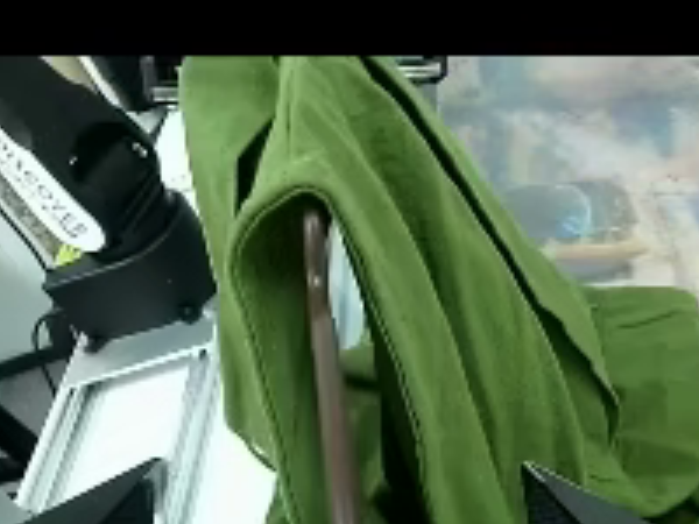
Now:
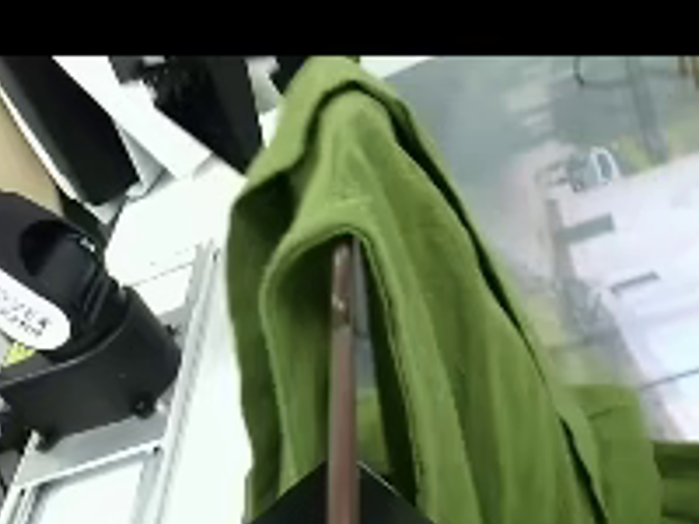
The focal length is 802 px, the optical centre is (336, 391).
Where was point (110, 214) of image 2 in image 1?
[152, 123]
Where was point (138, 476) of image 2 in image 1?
[184, 380]
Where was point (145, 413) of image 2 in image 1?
[190, 319]
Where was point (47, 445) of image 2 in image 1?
[95, 347]
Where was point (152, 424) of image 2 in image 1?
[197, 330]
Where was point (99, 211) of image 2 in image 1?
[142, 119]
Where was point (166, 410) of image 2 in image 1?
[211, 316]
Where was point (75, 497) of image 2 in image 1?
[122, 399]
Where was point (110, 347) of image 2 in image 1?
[157, 250]
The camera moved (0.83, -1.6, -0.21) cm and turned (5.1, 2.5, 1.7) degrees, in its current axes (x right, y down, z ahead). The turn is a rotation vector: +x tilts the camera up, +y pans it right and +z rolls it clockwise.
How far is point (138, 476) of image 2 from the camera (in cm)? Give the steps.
Same point in image 1: (184, 380)
Lens distortion: small
Without the rotation = (184, 380) rotated by (-5.1, -2.5, -1.7) degrees = (148, 457)
Parallax in y = 457 - 476 = -19 px
Pixels from centre = 457 - 391 = 66 px
Depth = (focal length * move down - pixels from centre * move ahead) / parallax = (802 * (-1.6) - 66 * (-0.21)) / (-19) = (-1283.2 - (-13.86)) / (-19) = -1269.34 / (-19) = 66.8 cm
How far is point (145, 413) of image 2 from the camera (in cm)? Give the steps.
Same point in image 1: (190, 319)
Lens distortion: small
Without the rotation = (190, 319) rotated by (-5.1, -2.5, -1.7) degrees = (153, 395)
Parallax in y = 395 - 413 = -18 px
Pixels from centre = 395 - 391 = 4 px
Depth = (focal length * move down - pixels from centre * move ahead) / parallax = (802 * (-1.6) - 4 * (-0.21)) / (-18) = (-1283.2 - (-0.84)) / (-18) = -1282.36 / (-18) = 71.2 cm
